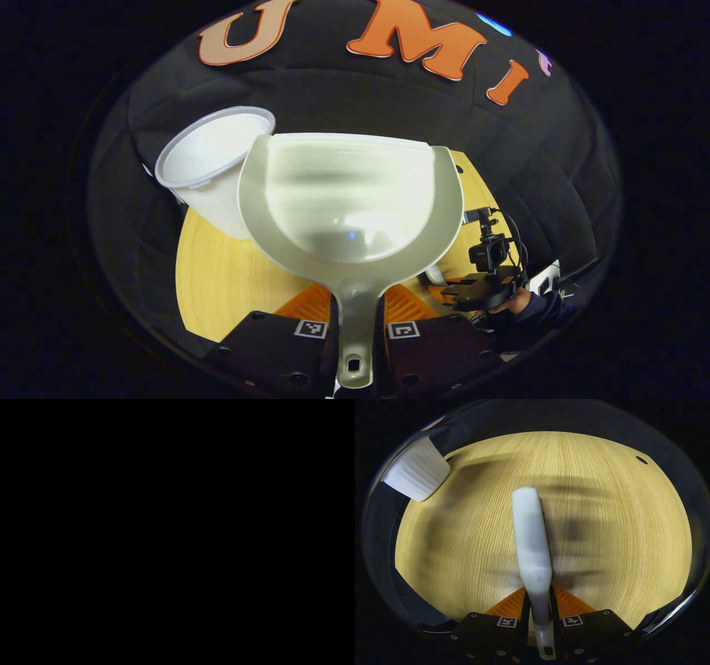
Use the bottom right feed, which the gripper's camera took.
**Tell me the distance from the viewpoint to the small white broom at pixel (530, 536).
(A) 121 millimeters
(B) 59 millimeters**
(A)

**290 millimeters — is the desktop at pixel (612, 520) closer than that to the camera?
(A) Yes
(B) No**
(A)

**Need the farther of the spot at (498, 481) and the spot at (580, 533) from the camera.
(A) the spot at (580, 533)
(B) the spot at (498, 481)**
(B)

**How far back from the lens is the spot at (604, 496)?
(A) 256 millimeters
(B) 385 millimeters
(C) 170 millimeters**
(C)

